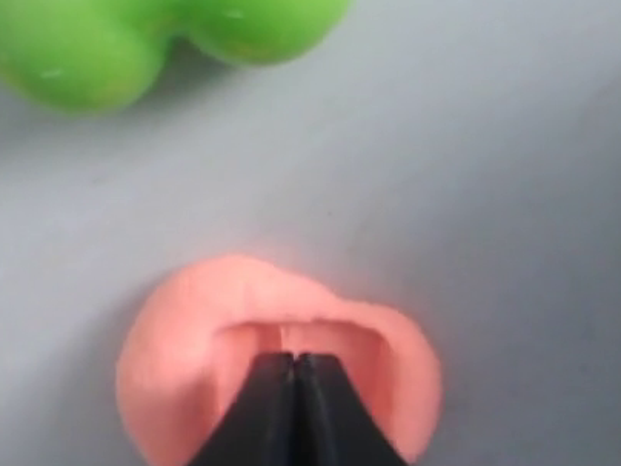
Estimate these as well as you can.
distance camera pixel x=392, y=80 127 mm.
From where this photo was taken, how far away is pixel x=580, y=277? 136 mm.
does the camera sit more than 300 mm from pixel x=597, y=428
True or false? False.
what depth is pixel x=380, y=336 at 136 mm.
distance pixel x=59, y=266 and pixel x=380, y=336 60 mm.
